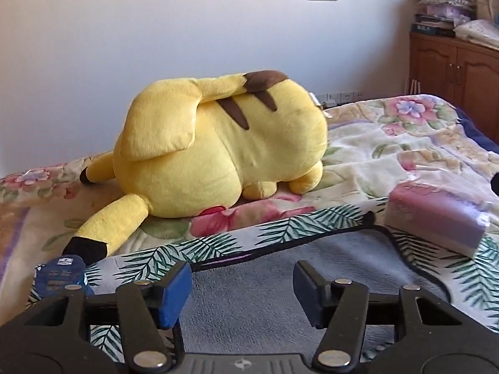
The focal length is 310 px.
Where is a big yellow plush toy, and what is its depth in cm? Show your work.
Pixel: (224, 144)
Edges: (160, 80), (202, 211)
Apparent size = sqrt((202 - 160)^2 + (211 - 80)^2) = 138 px
Real size ≈ 22.8 cm
Distance from the camera = focal length * real size / apparent size = 310 * 22.8 / 138 = 51.2 cm
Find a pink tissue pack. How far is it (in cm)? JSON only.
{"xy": [438, 215], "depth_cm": 36.2}
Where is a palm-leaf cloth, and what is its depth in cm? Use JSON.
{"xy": [283, 228], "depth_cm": 44.8}
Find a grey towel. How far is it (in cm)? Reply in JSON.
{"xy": [283, 282], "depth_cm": 35.1}
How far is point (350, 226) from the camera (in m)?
0.438
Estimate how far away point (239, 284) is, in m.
0.357
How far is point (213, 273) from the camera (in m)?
0.375
